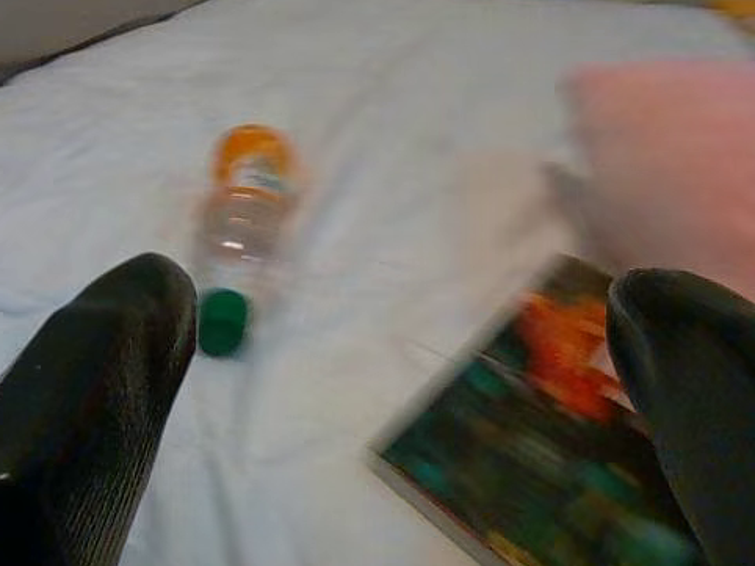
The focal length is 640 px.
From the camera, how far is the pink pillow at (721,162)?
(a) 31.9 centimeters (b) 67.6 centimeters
a
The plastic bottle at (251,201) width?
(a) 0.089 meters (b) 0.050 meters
b
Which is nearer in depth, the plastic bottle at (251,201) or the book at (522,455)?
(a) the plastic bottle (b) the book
b
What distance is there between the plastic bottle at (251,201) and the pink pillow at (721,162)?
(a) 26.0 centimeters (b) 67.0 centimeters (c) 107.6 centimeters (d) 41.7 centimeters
a
